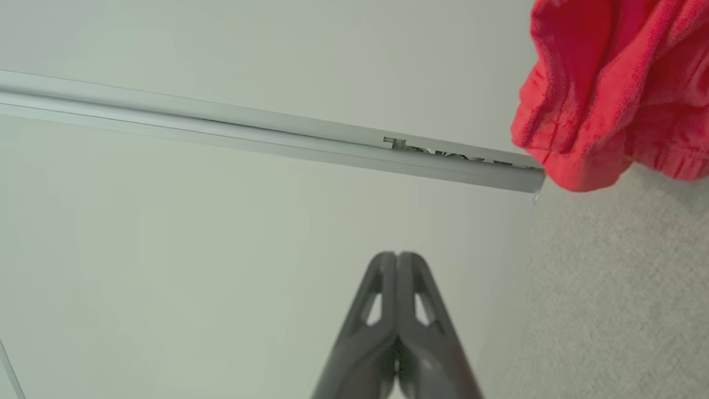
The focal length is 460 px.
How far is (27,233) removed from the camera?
2.920 feet

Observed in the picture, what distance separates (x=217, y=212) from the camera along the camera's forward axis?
0.830 m

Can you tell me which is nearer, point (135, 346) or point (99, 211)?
point (99, 211)

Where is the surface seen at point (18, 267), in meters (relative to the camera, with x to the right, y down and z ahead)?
(-0.645, 0.133, 0.929)

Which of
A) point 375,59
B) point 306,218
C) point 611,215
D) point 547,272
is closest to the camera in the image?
point 611,215

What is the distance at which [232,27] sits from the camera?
682 mm

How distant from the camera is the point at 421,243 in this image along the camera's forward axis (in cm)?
81.7

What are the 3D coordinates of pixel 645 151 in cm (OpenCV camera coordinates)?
(12.4, -2.1, 18.5)

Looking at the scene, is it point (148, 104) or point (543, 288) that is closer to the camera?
point (543, 288)

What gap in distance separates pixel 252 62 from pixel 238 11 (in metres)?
0.068

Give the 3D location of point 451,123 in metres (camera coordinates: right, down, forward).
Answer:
(0.152, -0.118, 0.712)

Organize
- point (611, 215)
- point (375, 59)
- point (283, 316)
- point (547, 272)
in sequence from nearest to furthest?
point (611, 215) → point (547, 272) → point (375, 59) → point (283, 316)

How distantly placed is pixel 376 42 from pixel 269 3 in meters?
0.152

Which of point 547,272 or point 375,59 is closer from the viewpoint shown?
point 547,272

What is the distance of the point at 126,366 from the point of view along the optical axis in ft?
3.382

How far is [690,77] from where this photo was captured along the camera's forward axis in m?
0.151

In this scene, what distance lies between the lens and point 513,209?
0.772 m

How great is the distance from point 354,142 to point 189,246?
37.0 cm

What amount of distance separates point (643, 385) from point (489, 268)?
2.113 feet

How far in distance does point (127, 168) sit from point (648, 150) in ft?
2.622

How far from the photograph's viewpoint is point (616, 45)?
173 millimetres

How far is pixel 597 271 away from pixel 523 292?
0.131 metres

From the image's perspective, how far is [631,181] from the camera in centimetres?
24.8
